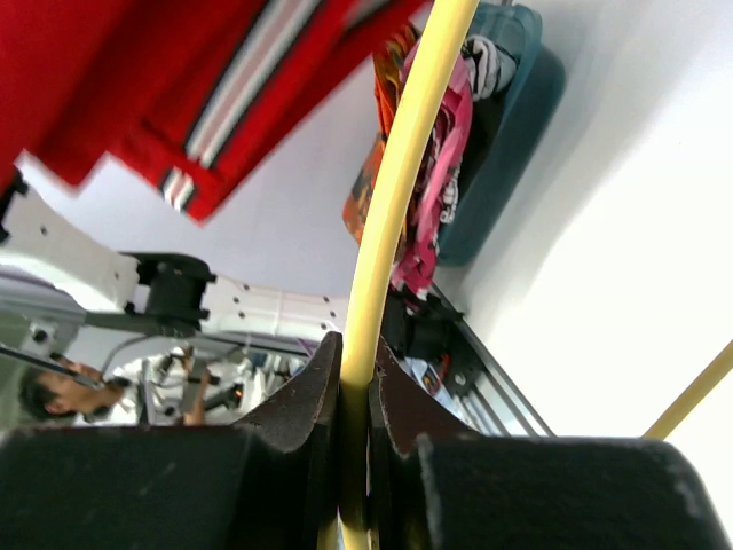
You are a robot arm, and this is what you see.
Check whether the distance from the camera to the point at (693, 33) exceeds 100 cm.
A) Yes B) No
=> B
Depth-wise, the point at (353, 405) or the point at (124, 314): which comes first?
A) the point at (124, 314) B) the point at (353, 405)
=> B
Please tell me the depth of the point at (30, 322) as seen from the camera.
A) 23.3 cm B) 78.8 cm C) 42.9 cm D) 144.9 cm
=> B
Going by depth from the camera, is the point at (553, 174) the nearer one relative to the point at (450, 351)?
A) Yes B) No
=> A
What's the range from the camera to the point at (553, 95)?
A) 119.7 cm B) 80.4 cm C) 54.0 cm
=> C
